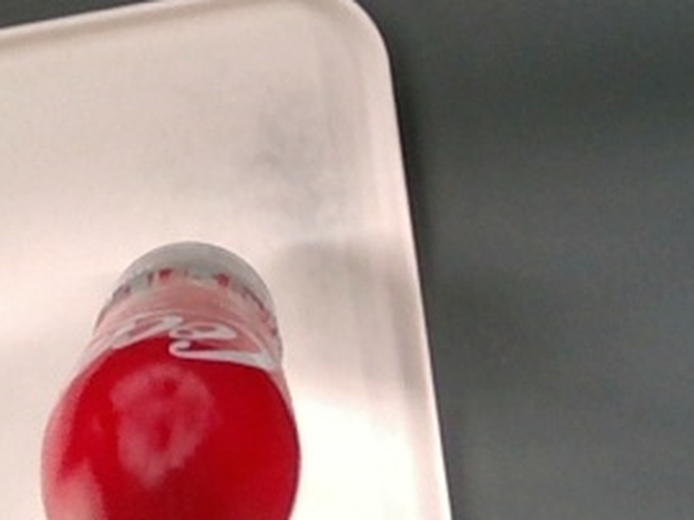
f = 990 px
Which object lies further away from the lens, the bottle seen at 170,436 or point 685,242?
=> point 685,242
Could you estimate how far point 213,311 is from the camera? Roughly is fine.
=> 207 millimetres
From where this photo was taken, how far away is point 454,249? Roughly is fine.
=> 358 millimetres
What is the depth value of point 193,441? Roughly is fine.
=> 163 millimetres
Point 280,19 — depth? Roughly is fine.
=> 348 millimetres
please estimate depth for point 126,229
Roughly is fine.
=> 352 millimetres
